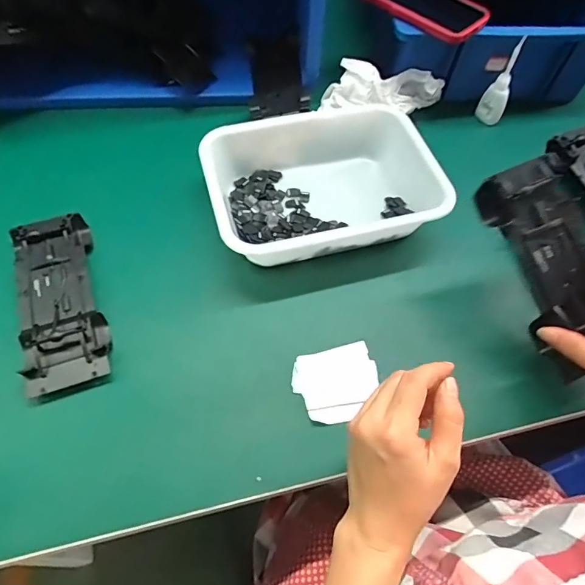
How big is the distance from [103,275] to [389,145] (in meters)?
0.356

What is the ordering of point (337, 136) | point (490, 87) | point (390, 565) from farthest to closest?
point (490, 87)
point (337, 136)
point (390, 565)

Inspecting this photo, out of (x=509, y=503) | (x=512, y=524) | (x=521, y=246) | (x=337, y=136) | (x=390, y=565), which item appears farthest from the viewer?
(x=337, y=136)

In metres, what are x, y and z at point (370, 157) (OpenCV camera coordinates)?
(0.096, -0.166, 0.554)

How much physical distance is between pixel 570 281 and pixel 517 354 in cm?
9.1

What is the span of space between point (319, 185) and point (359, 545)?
1.300 ft

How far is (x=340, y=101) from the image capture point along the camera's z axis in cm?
57.0

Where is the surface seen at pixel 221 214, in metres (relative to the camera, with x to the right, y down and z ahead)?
(-0.071, -0.078, 0.448)

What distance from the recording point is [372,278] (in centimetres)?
49.2

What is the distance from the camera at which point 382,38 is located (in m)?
0.612

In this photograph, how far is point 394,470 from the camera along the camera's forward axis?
29.0 cm

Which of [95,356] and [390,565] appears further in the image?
[95,356]

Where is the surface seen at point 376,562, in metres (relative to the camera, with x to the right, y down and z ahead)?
(0.054, 0.173, 0.290)

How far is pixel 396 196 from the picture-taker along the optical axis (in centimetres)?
54.5

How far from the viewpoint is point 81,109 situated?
610 millimetres

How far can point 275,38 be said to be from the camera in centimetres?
67.3

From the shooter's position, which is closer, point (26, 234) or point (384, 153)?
point (26, 234)

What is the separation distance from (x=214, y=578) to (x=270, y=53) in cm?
103.3

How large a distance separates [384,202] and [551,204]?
0.188 metres

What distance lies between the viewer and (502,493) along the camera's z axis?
0.489 meters

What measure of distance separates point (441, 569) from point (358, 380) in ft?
0.541

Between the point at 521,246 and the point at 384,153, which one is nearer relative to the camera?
the point at 521,246

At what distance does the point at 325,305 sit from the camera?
47.3 centimetres
